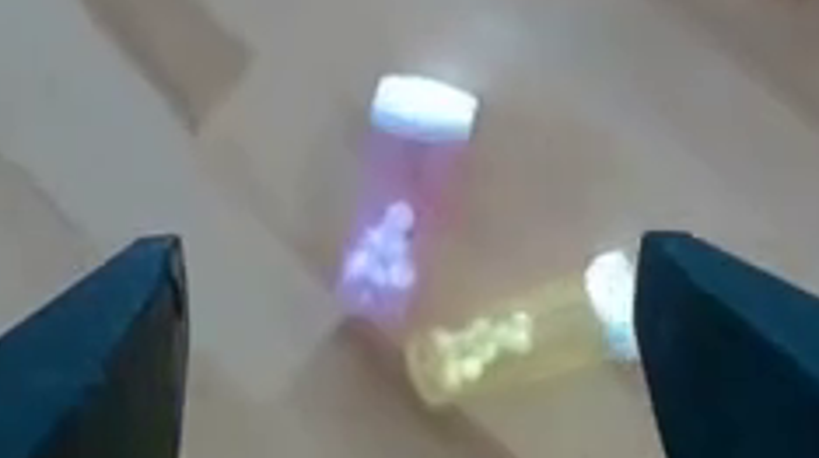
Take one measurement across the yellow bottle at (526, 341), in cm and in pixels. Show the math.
Real span ~ 2.5 cm
Edges: (516, 299), (537, 384)
Span in pixels = sqrt((537 - 516)**2 + (384 - 299)**2) = 88 px
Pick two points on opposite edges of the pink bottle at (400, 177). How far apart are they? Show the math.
Real span ~ 7.3 cm
Edges: (356, 314), (434, 78)
Span in pixels = sqrt((434 - 356)**2 + (314 - 78)**2) = 249 px
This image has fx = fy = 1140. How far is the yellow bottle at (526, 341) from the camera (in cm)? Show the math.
Distance from the camera = focal length * real span / span in pixels = 1140 * 2.5 / 88 = 32.4 cm
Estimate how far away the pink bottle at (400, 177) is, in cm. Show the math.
Distance from the camera = focal length * real span / span in pixels = 1140 * 7.3 / 249 = 33.4 cm
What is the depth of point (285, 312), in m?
0.337
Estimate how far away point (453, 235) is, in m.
0.319
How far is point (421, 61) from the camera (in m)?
0.315
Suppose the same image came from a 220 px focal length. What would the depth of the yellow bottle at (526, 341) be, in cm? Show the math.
Distance from the camera = focal length * real span / span in pixels = 220 * 2.5 / 88 = 6.2 cm
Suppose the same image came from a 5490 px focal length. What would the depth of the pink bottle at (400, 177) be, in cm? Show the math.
Distance from the camera = focal length * real span / span in pixels = 5490 * 7.3 / 249 = 161.0 cm
